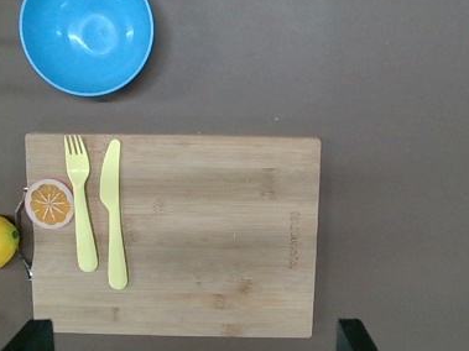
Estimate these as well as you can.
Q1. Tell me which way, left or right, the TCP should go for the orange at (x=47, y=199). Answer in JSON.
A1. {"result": "left"}

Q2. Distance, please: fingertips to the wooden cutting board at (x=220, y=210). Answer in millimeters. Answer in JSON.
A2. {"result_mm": 379}

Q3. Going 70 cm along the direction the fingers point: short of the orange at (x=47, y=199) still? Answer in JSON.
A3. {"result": false}

